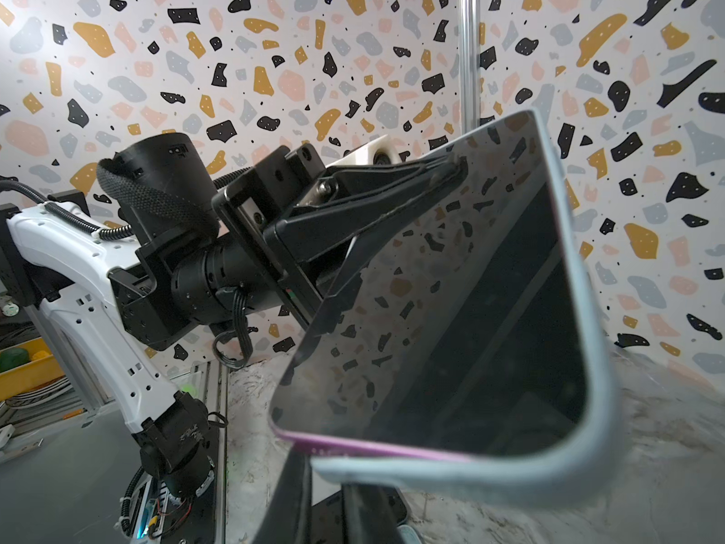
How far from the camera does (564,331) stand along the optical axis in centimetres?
5.5

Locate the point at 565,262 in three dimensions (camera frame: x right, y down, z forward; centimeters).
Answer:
(4.0, -0.2, 6.6)

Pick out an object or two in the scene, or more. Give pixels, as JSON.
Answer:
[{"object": "case", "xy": [463, 478]}]

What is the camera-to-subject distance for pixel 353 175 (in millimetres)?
164

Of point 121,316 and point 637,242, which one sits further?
point 637,242

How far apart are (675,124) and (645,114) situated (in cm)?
4.1

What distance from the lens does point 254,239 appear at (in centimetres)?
15.0

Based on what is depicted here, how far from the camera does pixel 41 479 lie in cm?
48.2

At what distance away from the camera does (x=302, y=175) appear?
16.9 cm

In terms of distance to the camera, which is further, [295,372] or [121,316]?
[121,316]

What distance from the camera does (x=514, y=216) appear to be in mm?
86

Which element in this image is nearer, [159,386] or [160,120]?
[159,386]

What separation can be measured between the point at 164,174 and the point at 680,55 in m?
0.663

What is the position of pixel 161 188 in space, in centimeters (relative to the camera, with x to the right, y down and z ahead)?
(-12.6, -4.9, 17.7)

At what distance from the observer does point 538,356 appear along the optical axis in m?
0.054

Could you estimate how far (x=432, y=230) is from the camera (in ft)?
0.346

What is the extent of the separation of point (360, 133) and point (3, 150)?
68.9cm

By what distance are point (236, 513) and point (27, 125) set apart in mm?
707
